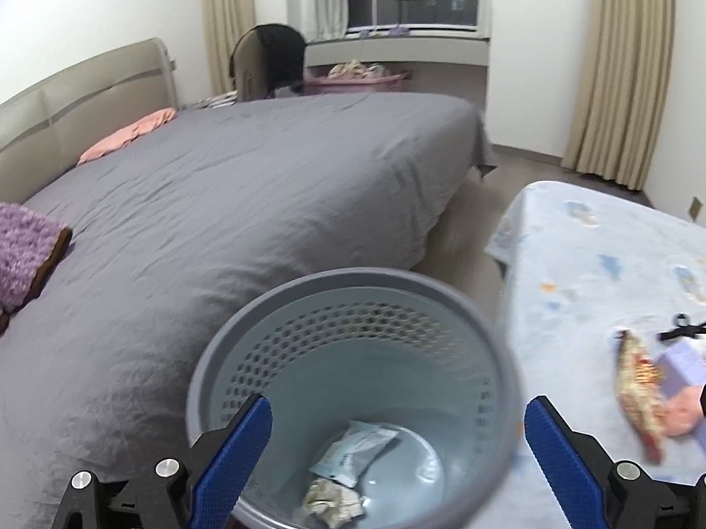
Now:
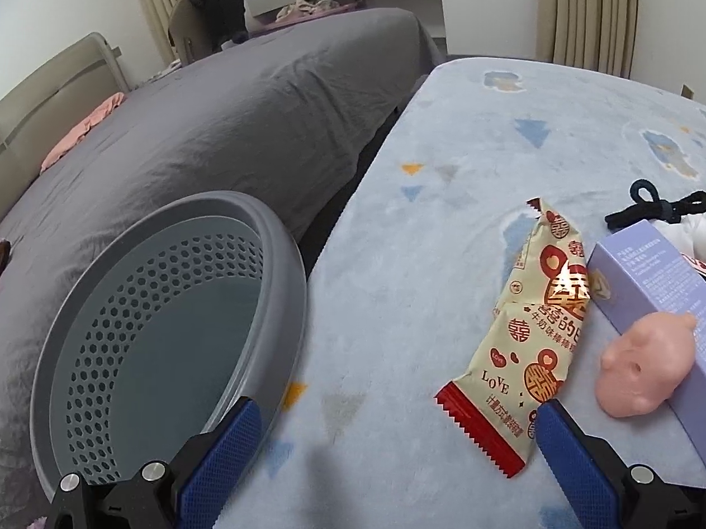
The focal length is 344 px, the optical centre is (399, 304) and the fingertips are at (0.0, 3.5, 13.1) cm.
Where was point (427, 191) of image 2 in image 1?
[563, 307]
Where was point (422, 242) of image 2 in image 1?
[571, 344]
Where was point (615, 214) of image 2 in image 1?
[665, 332]
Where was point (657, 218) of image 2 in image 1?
[687, 335]
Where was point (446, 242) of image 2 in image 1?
[583, 345]
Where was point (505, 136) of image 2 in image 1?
[597, 269]
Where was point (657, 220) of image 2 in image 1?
[687, 337]
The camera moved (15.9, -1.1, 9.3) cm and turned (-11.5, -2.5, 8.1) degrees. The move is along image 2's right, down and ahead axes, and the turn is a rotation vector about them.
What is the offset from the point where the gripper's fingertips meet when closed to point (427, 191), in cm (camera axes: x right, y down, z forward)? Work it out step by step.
Same point in image 1: (563, 307)
Lens distortion: too large to triangulate
Depth ≈ 21.6 cm
Right of the camera ≈ 1.9 cm
Down from the camera ≈ -7.4 cm
From the fingertips = (right, down, depth) − fingertips = (1.9, -7.4, 21.6) − (0.0, 3.5, 13.1) = (1.9, -10.9, 8.5) cm
Between the fingers? no
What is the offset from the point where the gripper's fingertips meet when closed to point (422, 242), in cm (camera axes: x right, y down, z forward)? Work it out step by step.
Same point in image 1: (571, 344)
Lens distortion: too large to triangulate
Depth ≈ 19.0 cm
Right of the camera = (x − centre x) × depth ÷ focal length = (422 − 399) × 19.0 ÷ 344 = 1.3 cm
Down from the camera = (y − centre y) × depth ÷ focal length = (242 − 304) × 19.0 ÷ 344 = -3.4 cm
From the fingertips = (right, down, depth) − fingertips = (1.3, -3.4, 19.0) − (0.0, 3.5, 13.1) = (1.3, -6.9, 5.9) cm
Between the fingers? no
